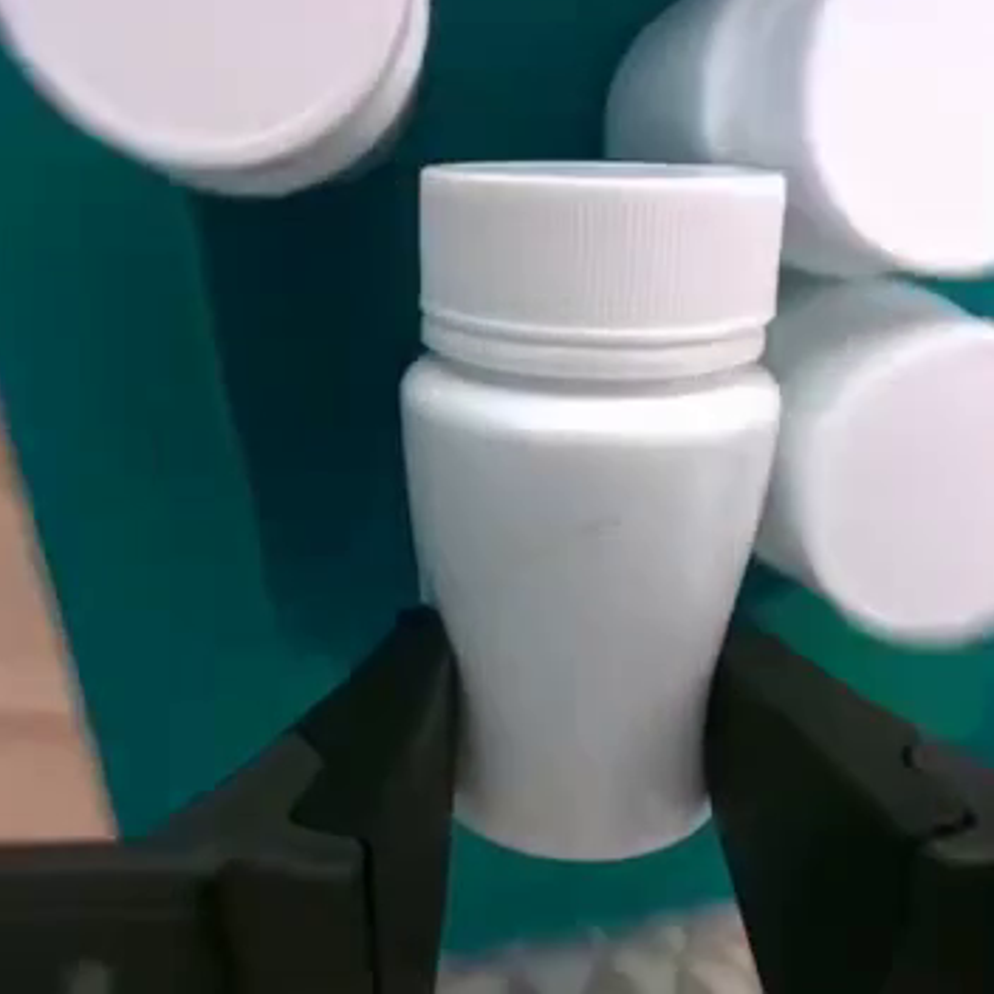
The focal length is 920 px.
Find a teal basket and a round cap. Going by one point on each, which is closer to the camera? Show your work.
Teal basket: pixel (199, 320), depth ≈ 15.3 cm
Round cap: pixel (602, 261), depth ≈ 7.3 cm
Compare the depths: 7.3 < 15.3
Closer: round cap
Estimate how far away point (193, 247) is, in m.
0.15
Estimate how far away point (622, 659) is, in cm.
8.6
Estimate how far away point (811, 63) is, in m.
0.08
